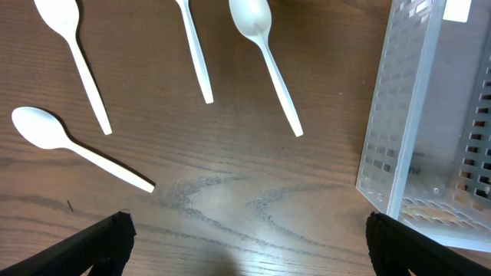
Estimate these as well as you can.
1. In the camera view, which horizontal direction from the gripper is the white container near (x=423, y=180) in?
right
2. As the camera sees it, how much left or right, up or down, and forward or back does the white plastic spoon near (x=38, y=125) need to travel to get to the white container near (x=423, y=180)? Roughly is fine.
16 in right, 2 in down, 0 in forward
